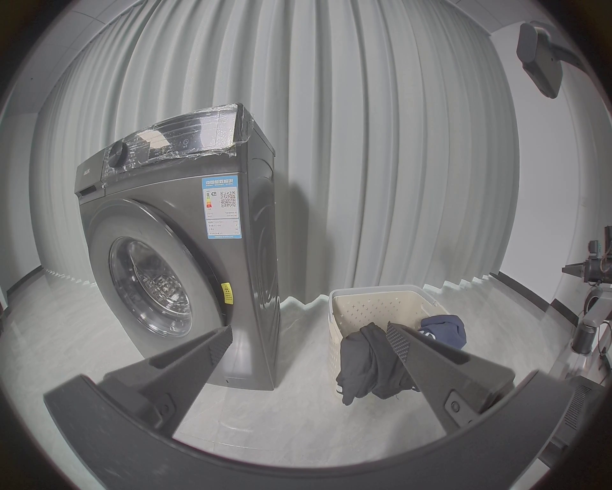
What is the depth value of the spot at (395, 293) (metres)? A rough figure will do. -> Roughly 0.58 metres.
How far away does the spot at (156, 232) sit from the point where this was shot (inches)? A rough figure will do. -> Roughly 9 inches.
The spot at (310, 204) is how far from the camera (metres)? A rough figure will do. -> Roughly 0.77 metres.
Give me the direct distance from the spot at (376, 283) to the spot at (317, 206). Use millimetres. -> Roughly 584 millimetres.
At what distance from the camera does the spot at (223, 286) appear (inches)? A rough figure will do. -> Roughly 12 inches.
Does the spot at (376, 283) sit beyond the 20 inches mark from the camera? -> Yes.
